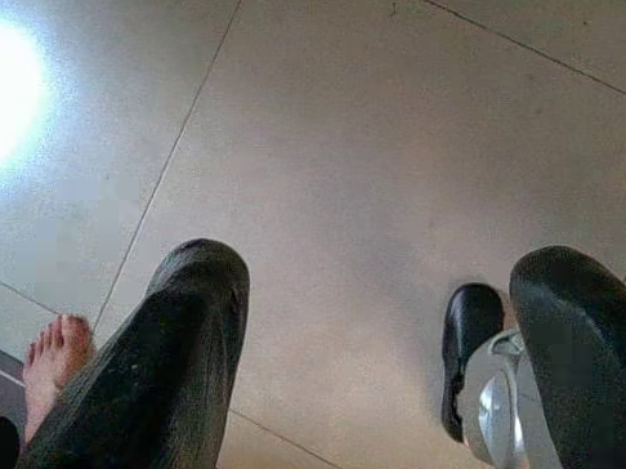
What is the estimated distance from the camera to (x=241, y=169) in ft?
2.119

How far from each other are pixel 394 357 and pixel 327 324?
91 mm

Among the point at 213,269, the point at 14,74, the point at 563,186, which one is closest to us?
the point at 213,269

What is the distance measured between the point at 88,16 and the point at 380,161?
414 millimetres

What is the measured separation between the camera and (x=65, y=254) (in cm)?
69.3

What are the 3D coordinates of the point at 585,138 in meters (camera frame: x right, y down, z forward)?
(0.312, -0.110, 0.572)

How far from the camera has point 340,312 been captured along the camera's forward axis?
634 mm

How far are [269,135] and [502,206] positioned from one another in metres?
0.290

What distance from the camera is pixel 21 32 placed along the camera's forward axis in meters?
0.694

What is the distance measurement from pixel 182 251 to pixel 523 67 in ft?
1.906

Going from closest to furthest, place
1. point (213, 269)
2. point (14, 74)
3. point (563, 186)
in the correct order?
point (213, 269) → point (563, 186) → point (14, 74)

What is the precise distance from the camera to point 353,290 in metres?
0.630

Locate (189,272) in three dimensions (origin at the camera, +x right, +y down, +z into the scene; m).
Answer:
(-0.020, 0.006, 0.086)

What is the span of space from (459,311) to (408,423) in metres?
0.159

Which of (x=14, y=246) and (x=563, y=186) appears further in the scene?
(x=14, y=246)

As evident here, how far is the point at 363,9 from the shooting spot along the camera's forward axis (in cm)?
60.7

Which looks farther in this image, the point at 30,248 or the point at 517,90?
the point at 30,248

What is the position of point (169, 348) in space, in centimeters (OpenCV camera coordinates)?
(-1.8, 1.4, 6.7)

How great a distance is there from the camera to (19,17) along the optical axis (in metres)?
0.693

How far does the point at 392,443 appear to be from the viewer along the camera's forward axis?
0.633 metres

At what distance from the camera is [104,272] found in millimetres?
684

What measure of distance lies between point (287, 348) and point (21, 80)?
1.597 feet

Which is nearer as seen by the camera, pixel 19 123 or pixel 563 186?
pixel 563 186
